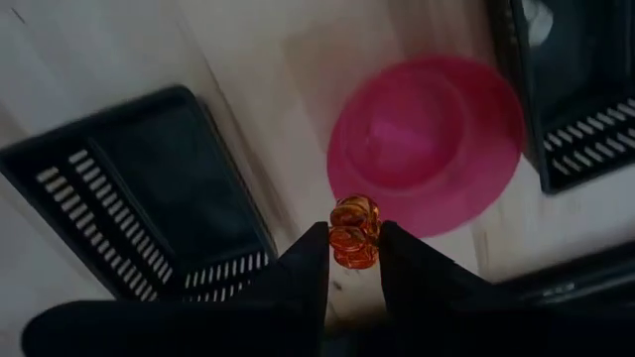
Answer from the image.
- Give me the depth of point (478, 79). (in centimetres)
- 20.1 cm
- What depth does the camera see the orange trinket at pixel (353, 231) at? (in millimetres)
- 99 mm
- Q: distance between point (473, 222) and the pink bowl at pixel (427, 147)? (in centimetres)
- 8.5 cm
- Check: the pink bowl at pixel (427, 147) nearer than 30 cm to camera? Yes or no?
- yes
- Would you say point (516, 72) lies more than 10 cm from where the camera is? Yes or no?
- yes
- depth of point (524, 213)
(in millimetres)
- 266 mm
